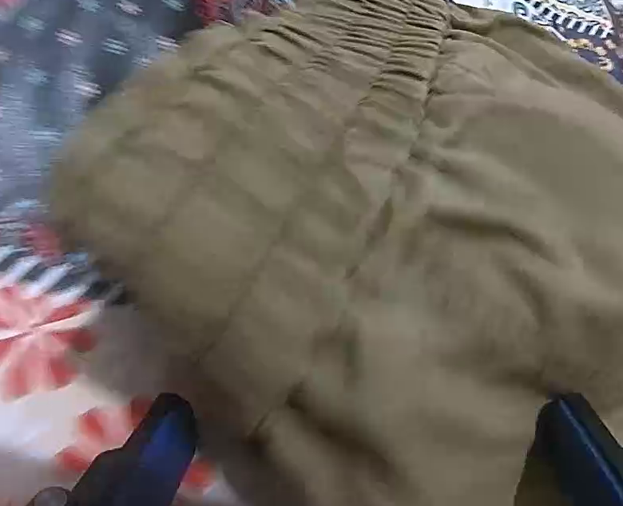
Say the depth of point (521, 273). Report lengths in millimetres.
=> 104 mm
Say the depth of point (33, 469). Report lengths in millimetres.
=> 102 mm
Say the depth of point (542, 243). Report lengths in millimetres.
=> 107 mm
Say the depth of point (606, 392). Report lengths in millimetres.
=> 105 mm
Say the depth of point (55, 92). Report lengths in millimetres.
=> 151 mm
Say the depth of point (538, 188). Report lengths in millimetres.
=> 118 mm
